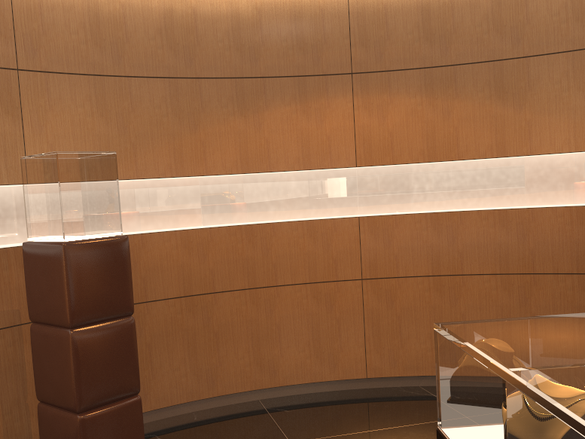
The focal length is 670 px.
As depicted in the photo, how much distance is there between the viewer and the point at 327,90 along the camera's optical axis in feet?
17.8

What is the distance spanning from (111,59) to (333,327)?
2.71 metres

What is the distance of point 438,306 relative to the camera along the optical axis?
5.50 m

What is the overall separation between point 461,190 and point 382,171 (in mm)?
641

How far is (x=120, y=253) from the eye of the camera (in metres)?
3.88

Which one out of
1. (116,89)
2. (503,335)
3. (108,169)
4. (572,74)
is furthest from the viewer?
(572,74)

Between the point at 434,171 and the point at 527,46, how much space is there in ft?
3.77

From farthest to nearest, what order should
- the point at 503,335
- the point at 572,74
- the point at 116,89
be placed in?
the point at 572,74 > the point at 116,89 > the point at 503,335

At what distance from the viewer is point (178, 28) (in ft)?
16.6

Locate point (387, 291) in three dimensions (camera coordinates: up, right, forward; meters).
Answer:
(-0.59, 0.78, 5.52)

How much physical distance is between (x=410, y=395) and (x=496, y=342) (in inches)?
138

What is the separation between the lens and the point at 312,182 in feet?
17.8

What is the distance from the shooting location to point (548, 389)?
1.56 meters

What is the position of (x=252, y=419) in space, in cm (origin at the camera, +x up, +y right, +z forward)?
(-151, -30, 496)

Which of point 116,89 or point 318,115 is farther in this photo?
point 318,115

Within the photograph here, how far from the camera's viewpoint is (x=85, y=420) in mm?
3678

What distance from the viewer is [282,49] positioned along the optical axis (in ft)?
17.5

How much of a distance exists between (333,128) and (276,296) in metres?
1.43

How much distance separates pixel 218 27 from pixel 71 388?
2939 mm

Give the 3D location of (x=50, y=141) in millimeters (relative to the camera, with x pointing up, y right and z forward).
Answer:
(526, -1643, 4472)

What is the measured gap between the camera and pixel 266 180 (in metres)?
5.34

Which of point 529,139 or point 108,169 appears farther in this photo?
point 529,139
